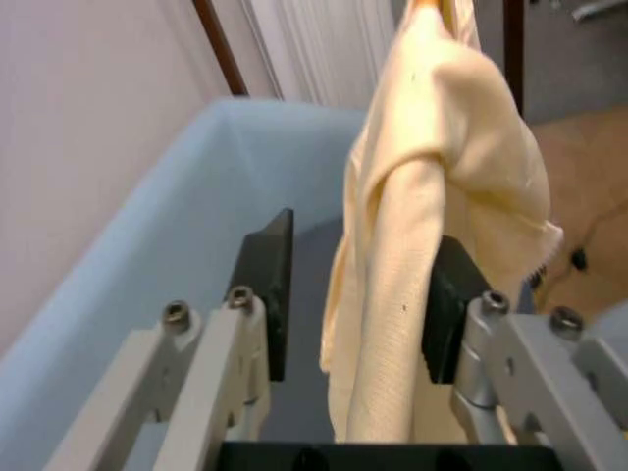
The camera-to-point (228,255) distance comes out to 81.1 cm.
